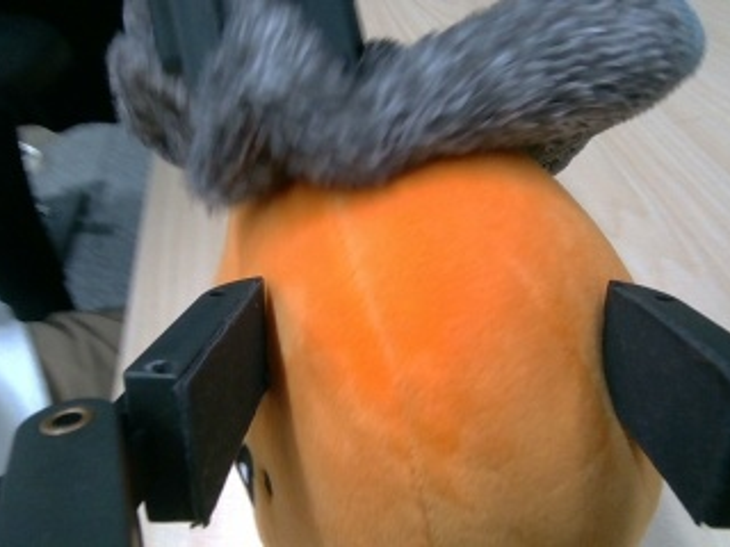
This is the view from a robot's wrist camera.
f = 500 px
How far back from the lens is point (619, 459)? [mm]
81
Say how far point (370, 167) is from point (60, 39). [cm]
34.4
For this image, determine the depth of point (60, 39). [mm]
340
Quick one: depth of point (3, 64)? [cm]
31.2
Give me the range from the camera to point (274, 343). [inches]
3.5
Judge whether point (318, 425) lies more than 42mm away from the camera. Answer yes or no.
yes
